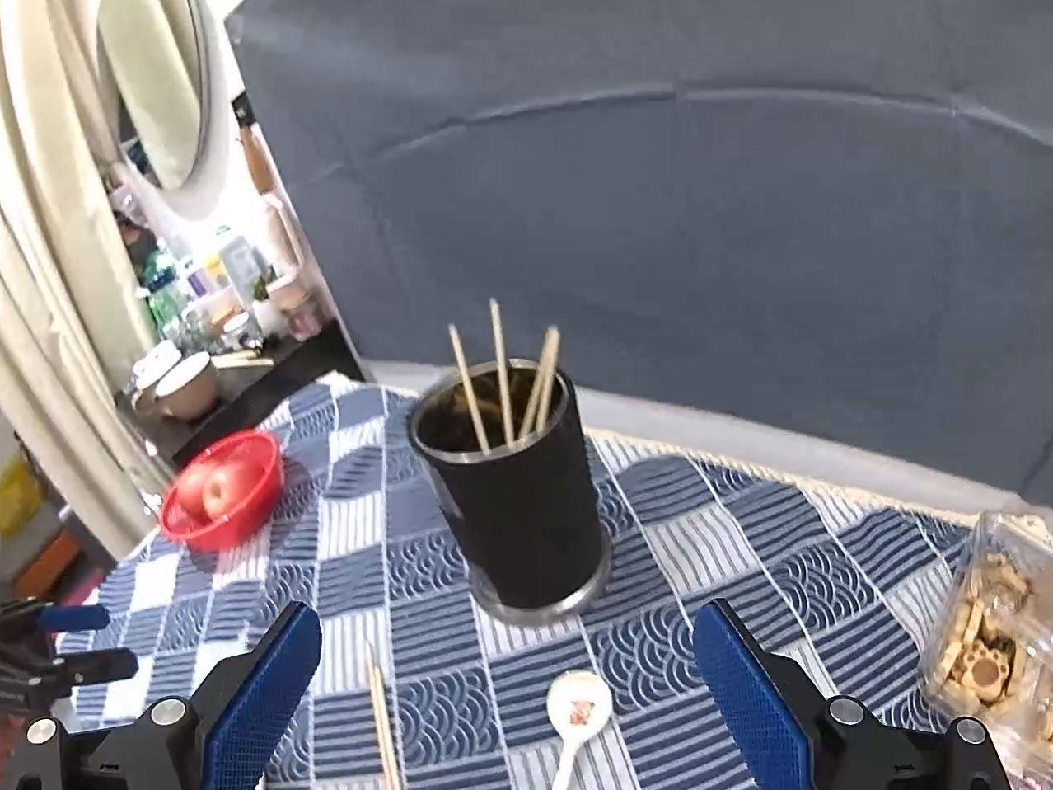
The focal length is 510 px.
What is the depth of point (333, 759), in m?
0.315
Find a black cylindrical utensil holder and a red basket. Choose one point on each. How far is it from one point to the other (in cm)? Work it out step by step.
Black cylindrical utensil holder: pixel (517, 506), depth ≈ 29.6 cm
Red basket: pixel (252, 447), depth ≈ 57.8 cm
Difference in the image plane ≈ 32.1 cm
Depth difference = 57.8 − 29.6 = 28.2 cm
Straight-line distance = √(difference in the image plane² + depth difference²) = √(32.1² + 28.2²) = 42.7 cm
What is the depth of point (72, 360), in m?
0.816
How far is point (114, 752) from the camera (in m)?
0.055
